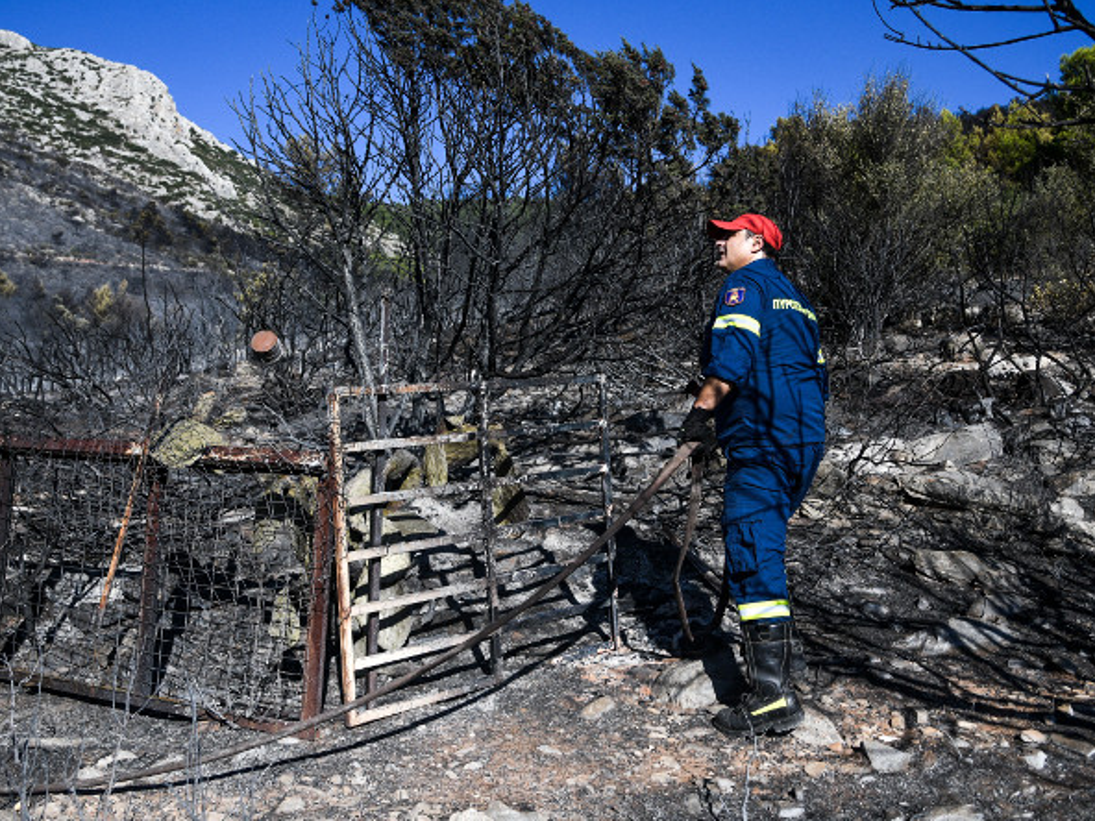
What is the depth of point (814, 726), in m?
2.922
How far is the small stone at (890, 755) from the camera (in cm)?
269.1
